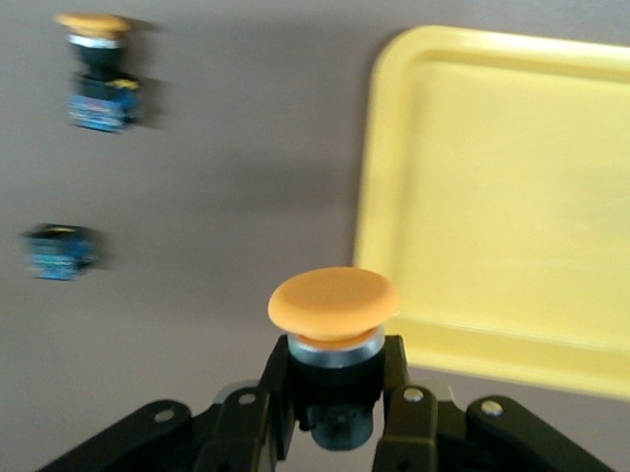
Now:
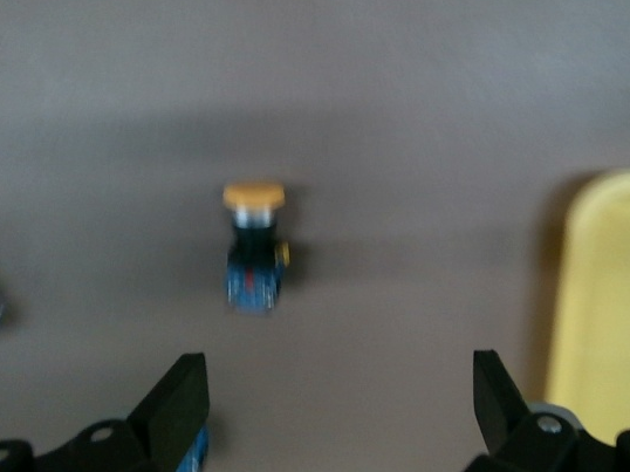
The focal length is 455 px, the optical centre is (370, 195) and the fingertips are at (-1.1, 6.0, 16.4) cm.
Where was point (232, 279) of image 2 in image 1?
[75, 100]
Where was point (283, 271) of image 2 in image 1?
[134, 102]
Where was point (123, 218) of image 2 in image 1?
out of view
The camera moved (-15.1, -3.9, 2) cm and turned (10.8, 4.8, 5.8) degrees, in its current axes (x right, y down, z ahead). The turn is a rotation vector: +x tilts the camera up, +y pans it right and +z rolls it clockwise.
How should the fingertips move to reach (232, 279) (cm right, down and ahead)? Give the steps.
Same point in image 1: (75, 100)
Lens distortion: small
Corrected for the turn = (75, 100) rotated by (-10.8, -4.8, -5.8) degrees = (19, 217)
Parallax in x = 19 − 232 = -213 px
Pixels from centre = 19 − 370 = -351 px
Depth = (focal length × move right − pixels from centre × move ahead) ÷ parallax = (455 × (-15.1) − (-351) × 2) ÷ (-213) = (-6870.5 − (-702)) ÷ (-213) = -6168.5 ÷ (-213) = 29.0 cm
Right of the camera = (x − centre x) × depth ÷ focal length = (232 − 370) × 29.0 ÷ 455 = -8.8 cm
Down from the camera = (y − centre y) × depth ÷ focal length = (279 − 195) × 29.0 ÷ 455 = 5.4 cm
From the fingertips = (right, down, depth) − fingertips = (-8.8, 5.4, 29.0) − (-1.1, 6.0, 16.4) = (-7.7, -0.6, 12.6) cm
Would closing now pinch that exact spot? no
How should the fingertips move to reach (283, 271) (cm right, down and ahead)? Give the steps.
Same point in image 1: (134, 102)
Lens distortion: small
Corrected for the turn = (134, 102) rotated by (-10.8, -4.8, -5.8) degrees = (83, 213)
Parallax in x = 83 − 283 = -200 px
Pixels from centre = 83 − 370 = -287 px
Depth = (focal length × move right − pixels from centre × move ahead) ÷ parallax = (455 × (-15.1) − (-287) × 2) ÷ (-200) = (-6870.5 − (-574)) ÷ (-200) = -6296.5 ÷ (-200) = 31.5 cm
Right of the camera = (x − centre x) × depth ÷ focal length = (283 − 370) × 31.5 ÷ 455 = -6.0 cm
Down from the camera = (y − centre y) × depth ÷ focal length = (271 − 195) × 31.5 ÷ 455 = 5.3 cm
From the fingertips = (right, down, depth) − fingertips = (-6.0, 5.3, 31.5) − (-1.1, 6.0, 16.4) = (-4.9, -0.7, 15.1) cm
Would closing now pinch that exact spot? no
